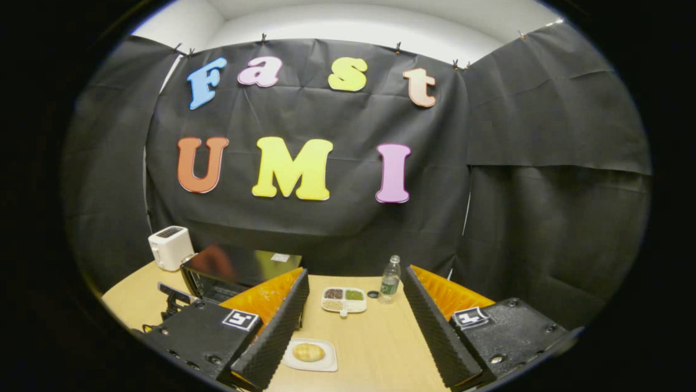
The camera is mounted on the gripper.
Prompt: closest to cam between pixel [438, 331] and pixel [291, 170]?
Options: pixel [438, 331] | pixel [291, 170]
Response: pixel [438, 331]

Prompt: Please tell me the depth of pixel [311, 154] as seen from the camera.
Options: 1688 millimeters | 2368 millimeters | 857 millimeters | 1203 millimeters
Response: 857 millimeters

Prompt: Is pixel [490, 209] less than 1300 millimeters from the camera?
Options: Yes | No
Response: Yes

